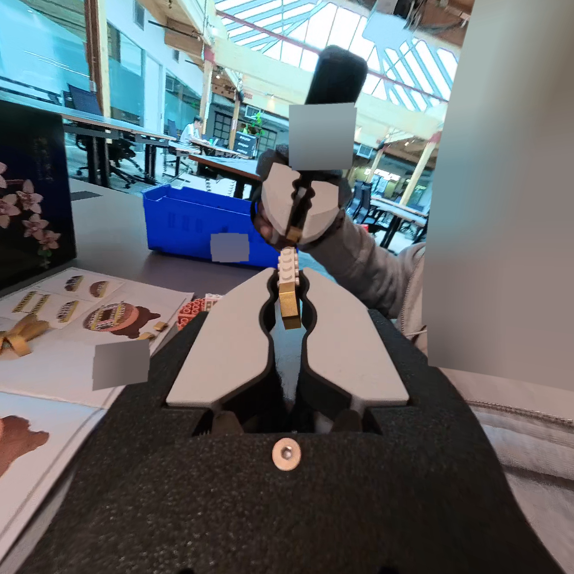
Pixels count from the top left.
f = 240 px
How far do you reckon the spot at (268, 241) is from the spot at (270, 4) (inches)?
About 273.6 in

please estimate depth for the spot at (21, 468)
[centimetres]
About 14.7 cm

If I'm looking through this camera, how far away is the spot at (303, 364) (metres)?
About 0.073 m

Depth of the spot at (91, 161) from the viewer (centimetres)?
About 264.6 cm

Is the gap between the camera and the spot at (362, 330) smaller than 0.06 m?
No

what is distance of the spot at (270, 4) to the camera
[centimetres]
About 463.0 cm

